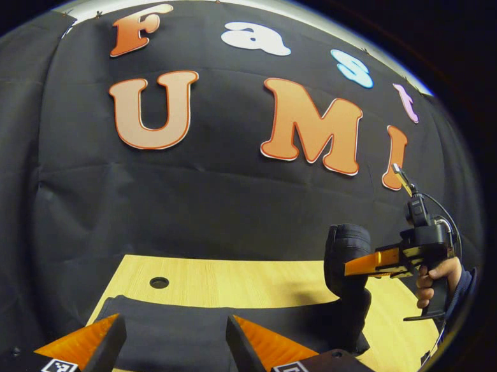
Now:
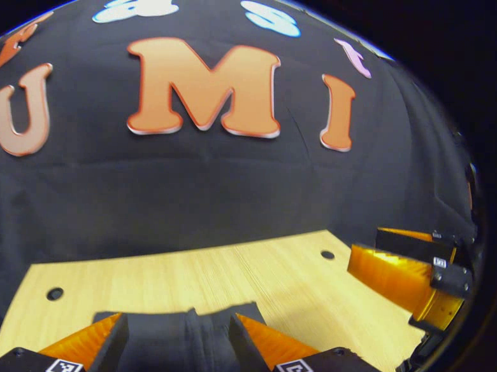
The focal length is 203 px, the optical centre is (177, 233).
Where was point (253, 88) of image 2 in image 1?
[345, 136]
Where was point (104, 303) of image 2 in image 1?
[212, 296]
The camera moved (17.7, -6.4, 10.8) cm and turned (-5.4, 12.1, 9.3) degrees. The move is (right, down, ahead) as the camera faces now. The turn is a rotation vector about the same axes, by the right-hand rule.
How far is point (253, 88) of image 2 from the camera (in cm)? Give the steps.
Match in image 1: (345, 136)
Lens distortion: too large to triangulate
Estimated depth ≈ 33.7 cm
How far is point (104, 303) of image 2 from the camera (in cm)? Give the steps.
Match in image 1: (212, 296)
Lens distortion: too large to triangulate
Estimated depth ≈ 44.9 cm
